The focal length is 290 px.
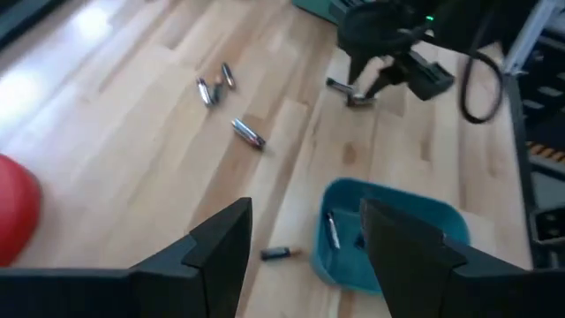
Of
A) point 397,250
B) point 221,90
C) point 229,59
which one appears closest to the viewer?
point 397,250

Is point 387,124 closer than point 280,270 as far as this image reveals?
No

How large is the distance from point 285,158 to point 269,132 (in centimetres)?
4.2

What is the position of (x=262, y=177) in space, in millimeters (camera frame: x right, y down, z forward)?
(-26, 19, 349)

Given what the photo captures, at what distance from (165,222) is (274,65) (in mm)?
277

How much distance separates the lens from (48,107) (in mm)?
343

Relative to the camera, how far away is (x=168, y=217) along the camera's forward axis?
307mm

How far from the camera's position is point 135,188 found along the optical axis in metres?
0.315

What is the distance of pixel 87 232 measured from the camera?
28.6 cm

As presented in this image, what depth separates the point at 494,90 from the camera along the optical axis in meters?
0.505

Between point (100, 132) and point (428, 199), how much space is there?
15.05 inches

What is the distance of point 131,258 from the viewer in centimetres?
28.2

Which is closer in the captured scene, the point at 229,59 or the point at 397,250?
the point at 397,250

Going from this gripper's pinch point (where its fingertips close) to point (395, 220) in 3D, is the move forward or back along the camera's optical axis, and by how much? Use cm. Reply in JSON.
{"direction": "back", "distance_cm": 2.6}

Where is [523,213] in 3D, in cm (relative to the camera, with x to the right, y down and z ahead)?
(32.6, 7.0, 38.7)

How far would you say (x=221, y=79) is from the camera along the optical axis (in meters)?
0.411

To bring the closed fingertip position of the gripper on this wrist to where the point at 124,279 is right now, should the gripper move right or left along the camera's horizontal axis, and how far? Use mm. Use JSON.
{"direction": "left", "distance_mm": 29}

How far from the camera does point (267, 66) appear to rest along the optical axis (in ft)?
1.437

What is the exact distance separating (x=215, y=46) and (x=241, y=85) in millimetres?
85

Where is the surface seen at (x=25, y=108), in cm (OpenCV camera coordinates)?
(-30.9, -6.4, 33.7)

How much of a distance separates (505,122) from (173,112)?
20.42 inches

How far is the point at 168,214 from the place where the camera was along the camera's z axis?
0.308 m

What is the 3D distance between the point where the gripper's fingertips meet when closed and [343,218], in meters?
0.241

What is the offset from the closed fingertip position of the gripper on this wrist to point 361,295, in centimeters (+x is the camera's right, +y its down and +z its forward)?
(7.2, 12.3, 19.3)

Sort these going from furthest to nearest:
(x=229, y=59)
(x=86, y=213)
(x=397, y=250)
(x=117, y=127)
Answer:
1. (x=229, y=59)
2. (x=117, y=127)
3. (x=86, y=213)
4. (x=397, y=250)

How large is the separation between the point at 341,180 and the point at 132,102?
0.280 metres

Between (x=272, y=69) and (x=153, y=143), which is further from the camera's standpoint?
(x=272, y=69)
